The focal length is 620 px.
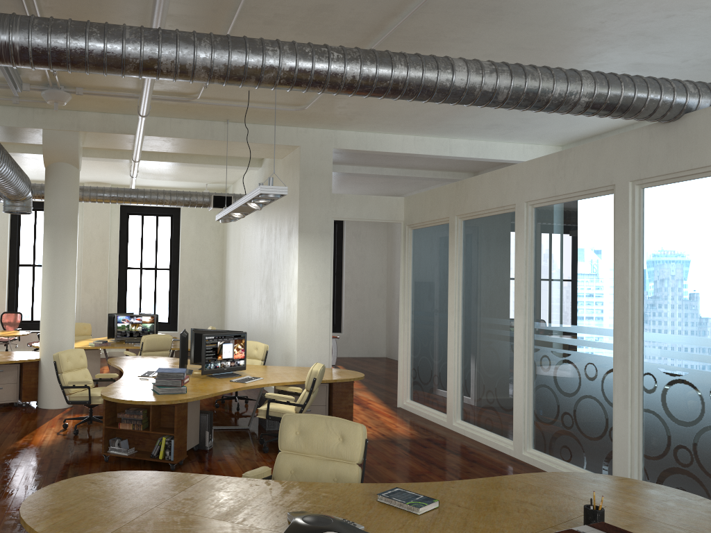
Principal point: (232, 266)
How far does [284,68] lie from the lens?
4.41 m

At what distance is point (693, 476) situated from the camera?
5005 mm

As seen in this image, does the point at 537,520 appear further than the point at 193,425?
No

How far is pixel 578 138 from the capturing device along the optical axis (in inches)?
395

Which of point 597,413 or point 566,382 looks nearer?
point 597,413

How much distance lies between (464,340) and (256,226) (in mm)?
5362

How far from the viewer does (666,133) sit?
5.25m

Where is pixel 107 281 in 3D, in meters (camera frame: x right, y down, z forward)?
(-3.19, 0.38, 15.67)

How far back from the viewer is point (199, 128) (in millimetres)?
9446

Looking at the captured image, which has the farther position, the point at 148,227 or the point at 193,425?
the point at 148,227

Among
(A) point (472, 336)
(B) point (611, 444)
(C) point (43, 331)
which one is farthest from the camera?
(C) point (43, 331)

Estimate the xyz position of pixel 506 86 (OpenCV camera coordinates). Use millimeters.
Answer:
(2103, -1383, 4726)

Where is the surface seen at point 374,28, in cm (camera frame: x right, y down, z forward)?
(138, -231, 597)

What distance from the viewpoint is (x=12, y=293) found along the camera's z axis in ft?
51.3

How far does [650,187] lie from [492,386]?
316 centimetres

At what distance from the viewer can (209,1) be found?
548cm

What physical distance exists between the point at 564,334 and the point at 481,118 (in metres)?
3.83

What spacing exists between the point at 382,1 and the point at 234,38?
5.94 feet

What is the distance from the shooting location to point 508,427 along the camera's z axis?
7356 millimetres

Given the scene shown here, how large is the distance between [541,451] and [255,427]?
11.3 feet

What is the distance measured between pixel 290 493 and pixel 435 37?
15.7 feet

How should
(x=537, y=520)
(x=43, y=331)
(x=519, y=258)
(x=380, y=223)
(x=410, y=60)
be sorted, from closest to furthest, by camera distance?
1. (x=537, y=520)
2. (x=410, y=60)
3. (x=519, y=258)
4. (x=43, y=331)
5. (x=380, y=223)

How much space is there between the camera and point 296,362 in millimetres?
9630
